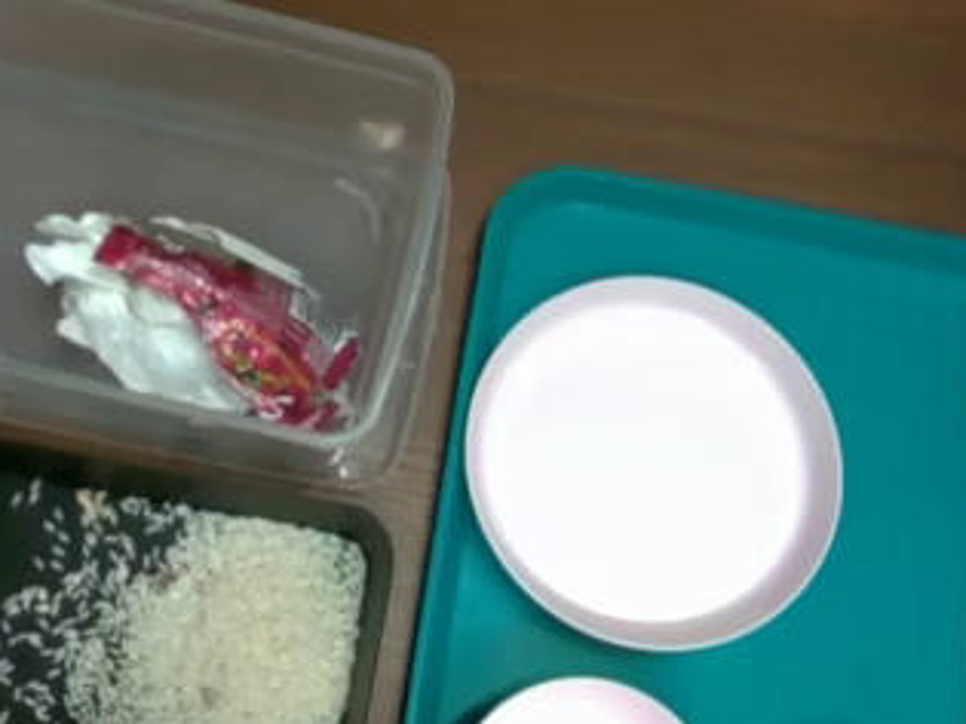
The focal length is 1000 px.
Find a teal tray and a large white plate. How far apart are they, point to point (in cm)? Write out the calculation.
Teal tray: at (844, 679), depth ≈ 48.5 cm
Large white plate: at (654, 455), depth ≈ 50.0 cm
Gap across the image ≈ 14.1 cm
Depth gap = 50.0 - 48.5 = 1.5 cm
Straight-line distance = √(gap across the image² + depth gap²) = √(14.1² + 1.5²) = 14.2 cm
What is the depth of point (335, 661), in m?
0.47
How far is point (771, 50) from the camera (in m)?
0.57
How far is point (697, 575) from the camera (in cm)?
48.7
